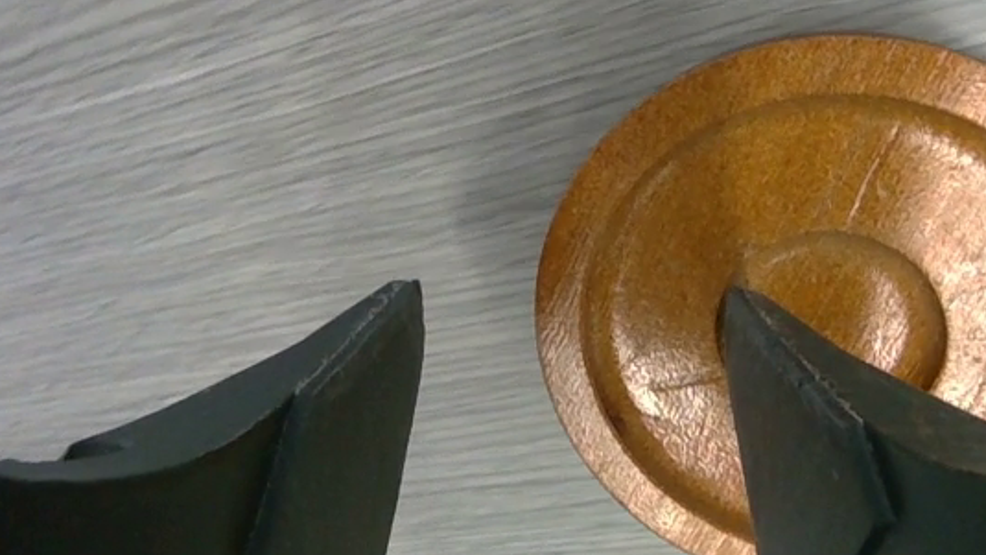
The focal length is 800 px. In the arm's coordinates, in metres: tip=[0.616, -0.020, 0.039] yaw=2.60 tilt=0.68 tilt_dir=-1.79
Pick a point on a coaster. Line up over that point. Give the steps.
Coaster: at (846, 172)
Going straight down, the gripper lands at: (576, 292)
Error right in the picture ≈ 0.048 m
Error up in the picture ≈ 0.025 m
Picture right, in the arm's axes = (cos(yaw), sin(yaw)) = (cos(2.60), sin(2.60)) = (-0.857, 0.516)
Picture up, in the arm's axes = (-sin(yaw), cos(yaw)) = (-0.516, -0.857)
Move = error right × picture right + error up × picture up = 0.048 × (-0.857, 0.516) + 0.025 × (-0.516, -0.857) = (-0.054, 0.003) m
Target = tip + move = (0.616, -0.020) + (-0.054, 0.003) = (0.562, -0.017) m
Distance to move = √((-0.054)² + 0.003²) = 0.054 m
Already lined up (within 0.02 m)? 0.054 ≥ 0.02, so no
